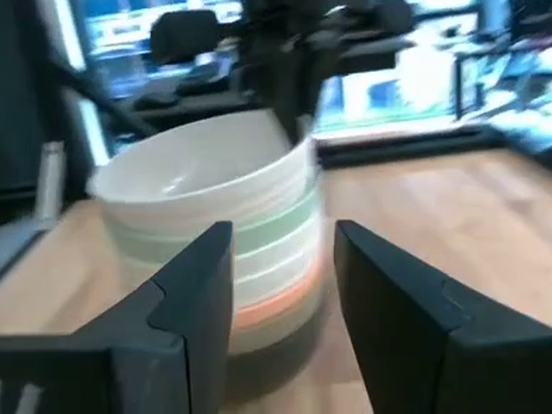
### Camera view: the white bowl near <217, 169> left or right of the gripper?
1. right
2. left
2

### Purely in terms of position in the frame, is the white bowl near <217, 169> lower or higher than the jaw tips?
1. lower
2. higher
2

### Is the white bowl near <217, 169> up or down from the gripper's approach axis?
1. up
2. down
2

